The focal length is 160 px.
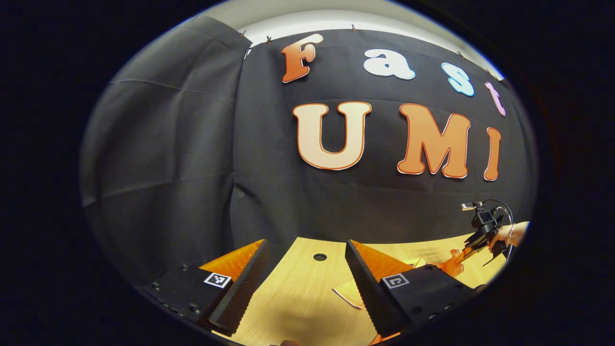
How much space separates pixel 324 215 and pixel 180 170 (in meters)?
0.668

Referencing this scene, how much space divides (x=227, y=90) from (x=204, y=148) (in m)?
0.344

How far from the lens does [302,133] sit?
675 mm

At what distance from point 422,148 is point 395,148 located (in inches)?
4.71

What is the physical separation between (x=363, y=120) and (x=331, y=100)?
17.3cm

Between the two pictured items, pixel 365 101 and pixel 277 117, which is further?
pixel 277 117

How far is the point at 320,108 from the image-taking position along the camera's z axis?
24.15 inches

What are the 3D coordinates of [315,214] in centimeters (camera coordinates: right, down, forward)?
(3.7, 20.6, 72.5)

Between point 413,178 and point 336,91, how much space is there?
0.532 meters

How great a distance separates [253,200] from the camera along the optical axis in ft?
2.324

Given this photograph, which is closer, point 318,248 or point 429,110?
point 429,110

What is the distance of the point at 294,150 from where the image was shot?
0.711 metres

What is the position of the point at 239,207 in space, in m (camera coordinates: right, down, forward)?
(-0.337, 0.171, 0.693)

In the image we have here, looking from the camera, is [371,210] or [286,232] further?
[286,232]

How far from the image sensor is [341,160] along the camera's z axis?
632 mm

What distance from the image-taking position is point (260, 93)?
643mm

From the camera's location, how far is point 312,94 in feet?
2.009

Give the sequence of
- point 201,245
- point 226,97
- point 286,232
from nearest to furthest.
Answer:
point 201,245, point 226,97, point 286,232

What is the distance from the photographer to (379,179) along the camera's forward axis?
0.592m

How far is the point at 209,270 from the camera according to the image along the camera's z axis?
0.075 m

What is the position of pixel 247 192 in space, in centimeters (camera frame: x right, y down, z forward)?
(-29.3, 8.6, 69.9)

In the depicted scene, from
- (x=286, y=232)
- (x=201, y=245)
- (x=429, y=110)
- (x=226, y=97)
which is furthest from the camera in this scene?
(x=286, y=232)

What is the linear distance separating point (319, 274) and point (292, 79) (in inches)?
38.81
